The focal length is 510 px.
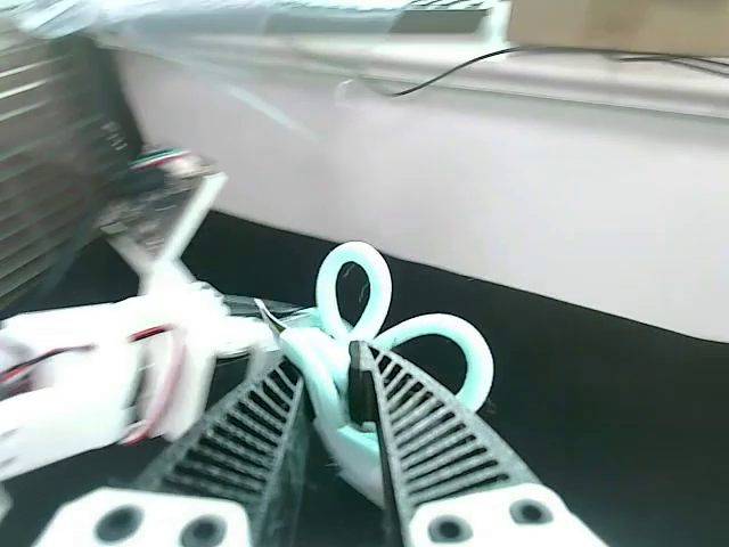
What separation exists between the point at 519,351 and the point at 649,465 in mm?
159

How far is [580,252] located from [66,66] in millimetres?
680

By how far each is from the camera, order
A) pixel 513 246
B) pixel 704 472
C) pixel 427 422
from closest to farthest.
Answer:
pixel 427 422 → pixel 704 472 → pixel 513 246

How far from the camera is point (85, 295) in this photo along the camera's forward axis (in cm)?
67.9

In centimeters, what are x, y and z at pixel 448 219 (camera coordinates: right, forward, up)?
(8.3, 60.6, 6.4)

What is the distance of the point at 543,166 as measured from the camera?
50.4 centimetres

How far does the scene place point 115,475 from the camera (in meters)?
0.467

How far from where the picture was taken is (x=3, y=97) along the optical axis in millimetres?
615

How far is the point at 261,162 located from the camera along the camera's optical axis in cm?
68.9

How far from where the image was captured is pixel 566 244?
556mm

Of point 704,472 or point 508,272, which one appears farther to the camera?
point 508,272

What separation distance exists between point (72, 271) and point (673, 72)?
750mm

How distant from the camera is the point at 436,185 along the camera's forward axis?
0.579 metres

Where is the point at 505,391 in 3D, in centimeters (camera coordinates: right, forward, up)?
(12.6, 50.7, -11.6)

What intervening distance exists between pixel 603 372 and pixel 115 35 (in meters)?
0.636

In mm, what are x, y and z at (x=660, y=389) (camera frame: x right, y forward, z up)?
(272, 497, -111)

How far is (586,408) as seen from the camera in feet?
1.593

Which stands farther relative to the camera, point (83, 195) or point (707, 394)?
point (83, 195)

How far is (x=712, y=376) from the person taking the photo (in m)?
0.506

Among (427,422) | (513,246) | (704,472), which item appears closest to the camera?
(427,422)

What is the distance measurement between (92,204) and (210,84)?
28.9 cm

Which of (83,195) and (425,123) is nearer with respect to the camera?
(425,123)

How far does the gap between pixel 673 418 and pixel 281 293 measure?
44.8 cm
